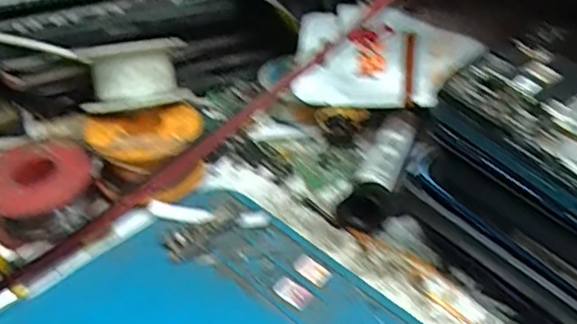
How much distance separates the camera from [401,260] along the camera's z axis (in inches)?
9.84

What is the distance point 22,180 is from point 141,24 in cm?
11.0

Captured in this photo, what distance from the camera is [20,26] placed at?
1.023ft

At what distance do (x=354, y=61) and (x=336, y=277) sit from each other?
4.30 inches

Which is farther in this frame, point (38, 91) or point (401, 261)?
point (38, 91)

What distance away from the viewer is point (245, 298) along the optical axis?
9.27 inches

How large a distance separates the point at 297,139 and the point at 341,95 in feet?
0.148

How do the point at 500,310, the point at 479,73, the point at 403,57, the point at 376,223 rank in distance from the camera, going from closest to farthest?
the point at 479,73
the point at 500,310
the point at 376,223
the point at 403,57

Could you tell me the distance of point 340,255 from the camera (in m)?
0.253

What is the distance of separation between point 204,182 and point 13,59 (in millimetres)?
123

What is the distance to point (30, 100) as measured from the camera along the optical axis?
0.303 metres

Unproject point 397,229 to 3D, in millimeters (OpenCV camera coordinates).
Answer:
(49, 30, 262)

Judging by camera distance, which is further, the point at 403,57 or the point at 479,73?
the point at 403,57

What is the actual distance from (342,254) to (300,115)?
9.7cm

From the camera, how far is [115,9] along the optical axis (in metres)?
0.322

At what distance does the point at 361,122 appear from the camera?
0.318m

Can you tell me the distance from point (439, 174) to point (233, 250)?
0.093m

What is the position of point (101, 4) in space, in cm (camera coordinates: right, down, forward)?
(-10.3, -8.7, 31.9)

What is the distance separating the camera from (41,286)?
0.810ft

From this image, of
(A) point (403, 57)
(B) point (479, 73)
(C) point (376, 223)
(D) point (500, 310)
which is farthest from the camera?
(A) point (403, 57)

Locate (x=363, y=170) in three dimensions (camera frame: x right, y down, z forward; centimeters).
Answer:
(3.4, 0.4, 26.2)

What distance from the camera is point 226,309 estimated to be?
9.10 inches

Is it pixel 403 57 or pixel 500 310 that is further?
pixel 403 57
